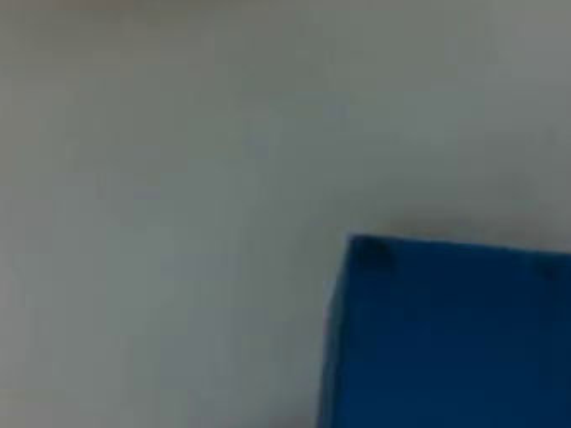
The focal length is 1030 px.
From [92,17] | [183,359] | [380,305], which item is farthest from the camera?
[92,17]

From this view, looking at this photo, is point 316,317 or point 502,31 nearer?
point 316,317

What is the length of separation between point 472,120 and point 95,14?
7.7 cm

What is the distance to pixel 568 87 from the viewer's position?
0.209 m

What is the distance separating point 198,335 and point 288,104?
0.163 ft

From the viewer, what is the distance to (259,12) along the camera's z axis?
212 mm

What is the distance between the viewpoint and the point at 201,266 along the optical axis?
7.64 inches

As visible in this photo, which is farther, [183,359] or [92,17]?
[92,17]

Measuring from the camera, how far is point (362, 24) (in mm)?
212

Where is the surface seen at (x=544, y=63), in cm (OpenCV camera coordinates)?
(5.2, -3.0, 21.1)

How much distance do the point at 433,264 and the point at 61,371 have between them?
0.082 m

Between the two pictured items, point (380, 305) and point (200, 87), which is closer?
point (380, 305)

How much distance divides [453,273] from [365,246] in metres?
0.012

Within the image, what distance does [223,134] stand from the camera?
203 millimetres

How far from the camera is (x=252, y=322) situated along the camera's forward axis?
191 millimetres

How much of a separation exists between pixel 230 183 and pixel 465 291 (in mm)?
75

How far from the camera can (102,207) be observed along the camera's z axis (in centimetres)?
19.7

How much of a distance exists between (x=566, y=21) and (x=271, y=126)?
0.211 ft

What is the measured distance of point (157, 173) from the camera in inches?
7.87

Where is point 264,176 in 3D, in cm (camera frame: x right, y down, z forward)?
(-0.4, -0.7, 20.0)

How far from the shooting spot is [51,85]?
20.5 centimetres

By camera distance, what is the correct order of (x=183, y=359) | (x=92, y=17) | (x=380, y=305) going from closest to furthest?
(x=380, y=305) < (x=183, y=359) < (x=92, y=17)

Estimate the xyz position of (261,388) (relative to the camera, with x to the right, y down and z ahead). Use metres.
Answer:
(-0.005, 0.032, 0.187)
